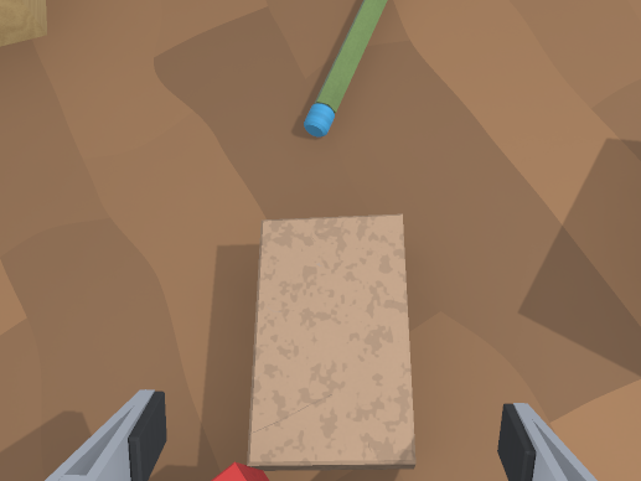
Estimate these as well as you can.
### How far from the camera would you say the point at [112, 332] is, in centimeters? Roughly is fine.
I'd estimate 18 centimeters.

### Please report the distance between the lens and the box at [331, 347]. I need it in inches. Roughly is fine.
Around 6 inches.

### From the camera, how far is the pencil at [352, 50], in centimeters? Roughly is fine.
Estimated at 20 centimeters.

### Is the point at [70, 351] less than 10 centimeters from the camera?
no

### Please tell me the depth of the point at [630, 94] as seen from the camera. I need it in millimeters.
188 millimeters from the camera.

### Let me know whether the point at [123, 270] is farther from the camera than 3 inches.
yes

